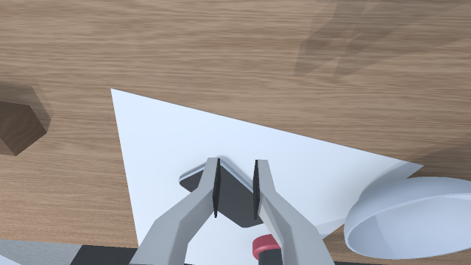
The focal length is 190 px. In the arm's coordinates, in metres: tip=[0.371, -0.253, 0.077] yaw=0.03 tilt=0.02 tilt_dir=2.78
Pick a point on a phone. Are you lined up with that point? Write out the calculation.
Phone: pixel (230, 194)
Going straight down, the gripper lands at: (240, 109)
Gap right in the picture ≈ -0.010 m
Gap up in the picture ≈ -0.124 m
Picture right, in the arm's axes = (cos(yaw), sin(yaw)) = (cos(0.03), sin(0.03)) = (1.000, 0.030)
Picture up, in the arm's axes = (-sin(yaw), cos(yaw)) = (-0.030, 1.000)
Move = gap right * picture right + gap up * picture up = -0.010 * (1.000, 0.030) + (-0.124) * (-0.030, 1.000) = (-0.006, -0.124) m
Goal = tip + move = (0.371, -0.253) + (-0.006, -0.124) = (0.365, -0.377) m
Length of the move = sqrt((-0.006)^2 + (-0.124)^2) = 0.124 m
Lined up (within 0.02 m)? 0.124 >= 0.02, so no
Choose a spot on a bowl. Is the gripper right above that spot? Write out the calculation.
Bowl: pixel (411, 220)
Going straight down, the gripper lands at: (240, 109)
Gap right in the picture ≈ 0.236 m
Gap up in the picture ≈ -0.157 m
Picture right, in the arm's axes = (cos(yaw), sin(yaw)) = (cos(0.03), sin(0.03)) = (1.000, 0.030)
Picture up, in the arm's axes = (-sin(yaw), cos(yaw)) = (-0.030, 1.000)
Move = gap right * picture right + gap up * picture up = 0.236 * (1.000, 0.030) + (-0.157) * (-0.030, 1.000) = (0.241, -0.150) m
Goal = tip + move = (0.371, -0.253) + (0.241, -0.150) = (0.612, -0.403) m
Length of the move = sqrt(0.241^2 + (-0.150)^2) = 0.284 m
Lined up (within 0.02 m)? 0.284 >= 0.02, so no
